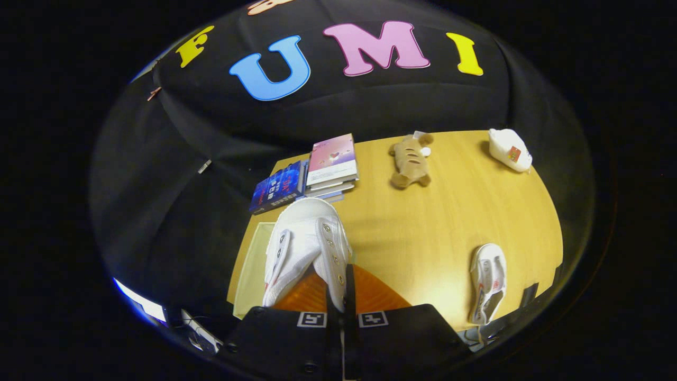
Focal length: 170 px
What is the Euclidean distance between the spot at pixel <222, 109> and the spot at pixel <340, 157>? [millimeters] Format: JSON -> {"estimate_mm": 675}
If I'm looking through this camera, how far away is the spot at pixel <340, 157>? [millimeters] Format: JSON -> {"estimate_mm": 545}
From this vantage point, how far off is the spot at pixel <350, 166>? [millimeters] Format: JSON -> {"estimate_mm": 501}
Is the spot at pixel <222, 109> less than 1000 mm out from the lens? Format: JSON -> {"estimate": true}
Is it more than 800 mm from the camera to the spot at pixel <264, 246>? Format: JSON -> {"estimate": false}
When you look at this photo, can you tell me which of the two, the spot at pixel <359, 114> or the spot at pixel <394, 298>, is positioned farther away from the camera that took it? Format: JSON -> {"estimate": "spot at pixel <359, 114>"}
